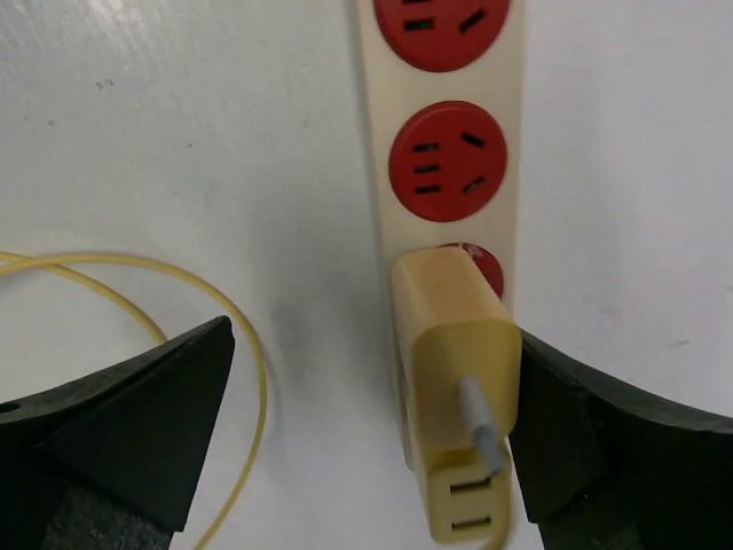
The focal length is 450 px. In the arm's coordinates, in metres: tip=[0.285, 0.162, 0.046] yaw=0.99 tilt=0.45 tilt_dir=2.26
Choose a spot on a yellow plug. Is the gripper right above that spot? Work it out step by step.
Yellow plug: pixel (456, 331)
Spot straight below the gripper: (350, 280)
Gap right in the image ≈ 0.020 m
Gap up in the image ≈ 0.023 m (measured in the arm's xy plane; from this camera angle, the point appears below the landing spot)
Image right, in the arm's axes = (cos(yaw), sin(yaw)) = (cos(0.99), sin(0.99)) = (0.549, 0.836)
Image up, in the arm's axes = (-sin(yaw), cos(yaw)) = (-0.836, 0.549)
Move = gap right × image right + gap up × image up = 0.020 × (0.549, 0.836) + 0.023 × (-0.836, 0.549) = (-0.008, 0.029) m
Goal = tip + move = (0.285, 0.162) + (-0.008, 0.029) = (0.277, 0.191) m
Distance to move = √((-0.008)² + 0.029²) = 0.030 m
Lined up (within 0.02 m)? 0.030 ≥ 0.02, so no
